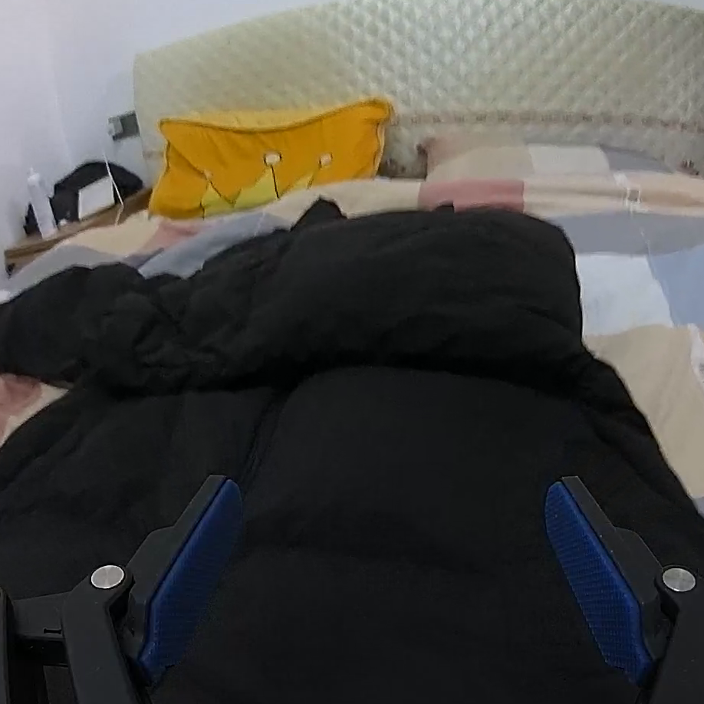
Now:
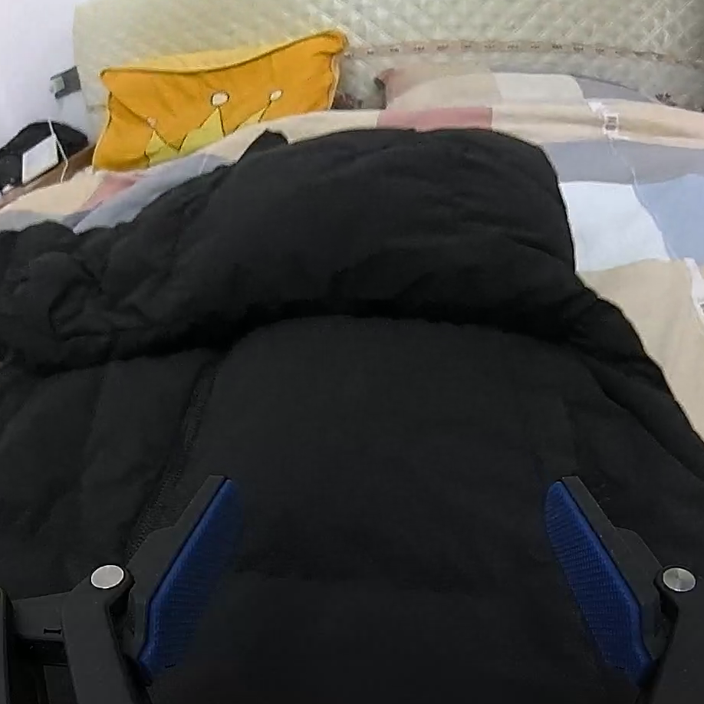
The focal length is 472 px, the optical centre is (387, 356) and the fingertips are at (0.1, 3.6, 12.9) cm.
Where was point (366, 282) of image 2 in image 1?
[406, 339]
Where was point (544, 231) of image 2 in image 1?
[556, 303]
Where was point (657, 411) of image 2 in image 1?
[640, 452]
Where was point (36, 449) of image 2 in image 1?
[118, 457]
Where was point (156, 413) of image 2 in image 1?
[230, 435]
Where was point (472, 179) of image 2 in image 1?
[498, 258]
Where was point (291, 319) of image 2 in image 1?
[344, 367]
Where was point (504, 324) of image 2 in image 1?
[516, 379]
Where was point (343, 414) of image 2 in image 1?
[384, 442]
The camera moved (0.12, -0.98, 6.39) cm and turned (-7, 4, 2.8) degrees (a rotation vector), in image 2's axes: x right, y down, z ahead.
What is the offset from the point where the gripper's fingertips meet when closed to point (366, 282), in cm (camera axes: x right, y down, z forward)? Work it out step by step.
Same point in image 1: (406, 339)
Lens distortion: small
Without the rotation = (406, 339) rotated by (7, -4, -2.8) degrees = (371, 281)
Disparity in x = 371 - 366 = 5 px, too small to triangulate
Depth ~ 25.6 cm
Right of the camera = (x - centre x) * depth / focal length = (366 - 387) * 25.6 / 472 = -1.1 cm
Down from the camera = (y - centre y) * depth / focal length = (282 - 356) * 25.6 / 472 = -4.0 cm
Offset = (right, down, depth) - fingertips = (-1.1, -4.0, 25.6) - (0.1, 3.6, 12.9) = (-1.2, -7.6, 12.7) cm
Would closing now pinch that exact spot? no
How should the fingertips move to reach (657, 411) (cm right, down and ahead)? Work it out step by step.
Same point in image 1: (640, 452)
Lens distortion: large, but it has little effect on this depth
Without the rotation = (640, 452) rotated by (7, -4, -2.8) degrees = (598, 380)
Disparity in x = 598 - 657 = -59 px
Pixels from centre = 598 - 387 = 211 px
Depth = (focal length * move right - pixels from centre * move ahead) / disparity = (472 * 0.12 - 211 * 6.39) / (-59) = (56.64 - 1348.29) / (-59) = -1291.65 / (-59) = 21.9 cm
Right of the camera ~ 14.3 cm
Down from the camera ~ 2.9 cm
Offset = (right, down, depth) - fingertips = (14.3, 2.9, 21.9) - (0.1, 3.6, 12.9) = (14.2, -0.7, 9.0) cm
Would closing now pinch that exact spot? no
